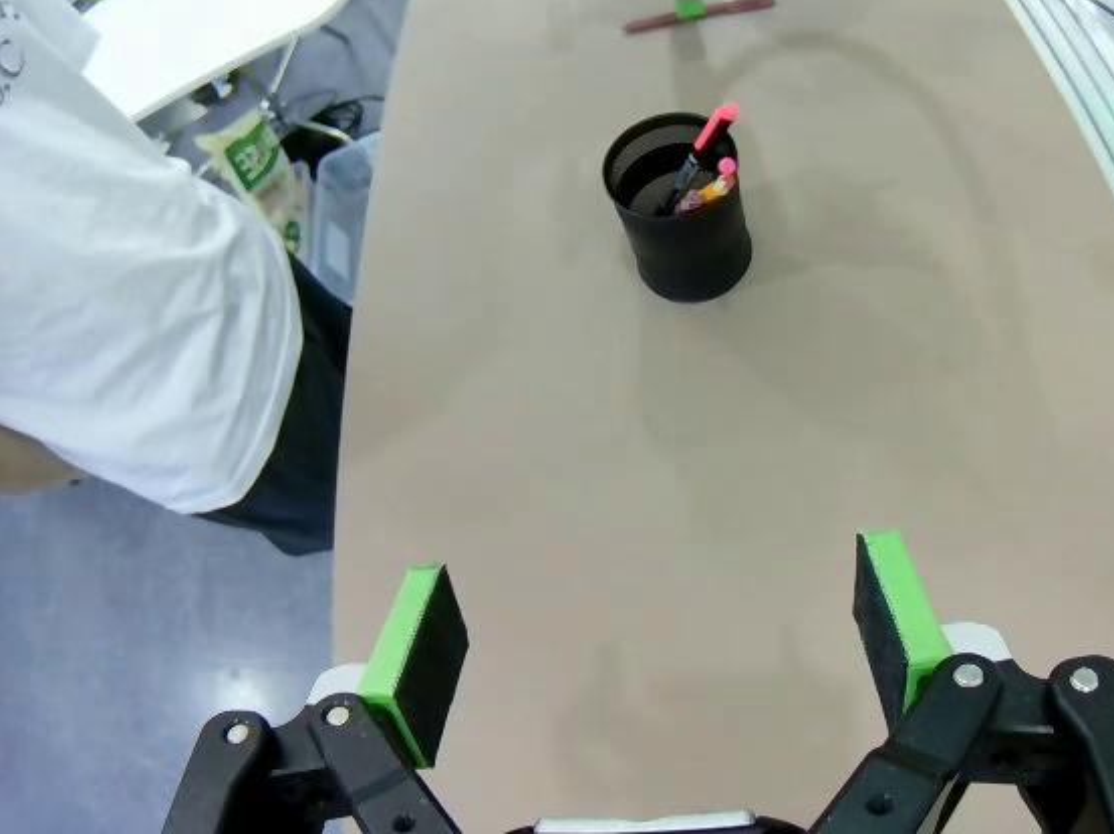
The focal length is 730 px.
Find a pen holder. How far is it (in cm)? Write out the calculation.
Position in the image: (693, 254)
Endpoints: (646, 119), (717, 297)
Size in the image = √((717 - 646)² + (297 - 119)²) = 192 px
Real size ≈ 12.7 cm
Distance from the camera = focal length × real size / size in the image = 730 × 12.7 / 192 = 48.3 cm
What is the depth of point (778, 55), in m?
0.58
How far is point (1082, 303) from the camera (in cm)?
43.4
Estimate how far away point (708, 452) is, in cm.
45.3
